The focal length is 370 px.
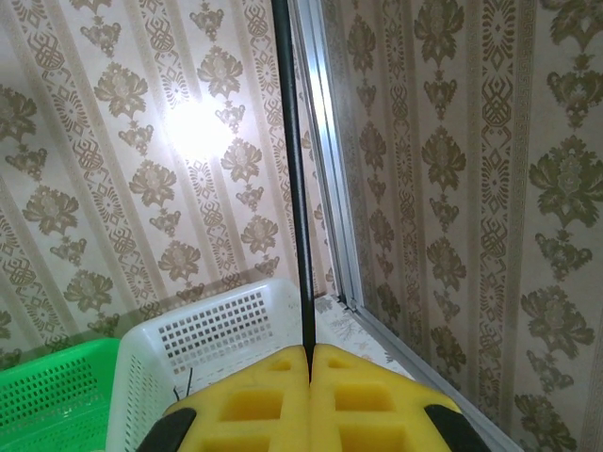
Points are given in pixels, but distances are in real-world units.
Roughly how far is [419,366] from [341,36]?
48.9 cm

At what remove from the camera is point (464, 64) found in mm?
342

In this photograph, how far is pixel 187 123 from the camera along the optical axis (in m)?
0.55

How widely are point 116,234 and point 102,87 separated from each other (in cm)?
21.2

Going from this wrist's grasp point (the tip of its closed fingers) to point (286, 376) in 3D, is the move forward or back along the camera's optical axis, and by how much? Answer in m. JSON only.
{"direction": "back", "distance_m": 0.019}

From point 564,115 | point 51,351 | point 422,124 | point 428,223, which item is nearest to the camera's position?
point 564,115

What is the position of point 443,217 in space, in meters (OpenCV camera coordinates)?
(0.165, -0.009, 0.437)

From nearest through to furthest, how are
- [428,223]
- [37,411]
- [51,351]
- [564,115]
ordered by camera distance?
[564,115] < [428,223] < [37,411] < [51,351]

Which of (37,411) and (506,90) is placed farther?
(37,411)

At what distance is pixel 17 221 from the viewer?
501mm

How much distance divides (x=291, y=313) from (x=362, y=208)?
0.21 metres

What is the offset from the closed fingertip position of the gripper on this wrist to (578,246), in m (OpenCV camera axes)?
(0.219, -0.019, 0.199)

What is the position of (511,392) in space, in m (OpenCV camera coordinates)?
(0.238, 0.192, 0.419)

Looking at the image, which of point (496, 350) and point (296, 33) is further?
point (296, 33)

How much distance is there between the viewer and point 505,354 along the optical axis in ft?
1.34

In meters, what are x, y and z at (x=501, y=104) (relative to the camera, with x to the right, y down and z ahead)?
(0.172, -0.105, 0.318)

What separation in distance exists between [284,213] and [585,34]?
1.583 feet

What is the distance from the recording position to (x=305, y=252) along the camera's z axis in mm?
88

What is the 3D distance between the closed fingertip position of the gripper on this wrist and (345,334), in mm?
534

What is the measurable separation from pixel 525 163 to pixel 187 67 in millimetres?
454

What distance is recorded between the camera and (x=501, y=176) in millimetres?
341

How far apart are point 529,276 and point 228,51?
0.49 meters

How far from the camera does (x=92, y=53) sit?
18.91 inches

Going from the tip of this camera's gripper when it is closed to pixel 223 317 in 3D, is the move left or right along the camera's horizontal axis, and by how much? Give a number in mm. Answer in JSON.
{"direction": "left", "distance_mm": 129}

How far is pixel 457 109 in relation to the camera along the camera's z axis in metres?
0.36

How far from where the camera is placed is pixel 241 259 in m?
0.65

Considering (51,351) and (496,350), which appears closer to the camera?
(496,350)
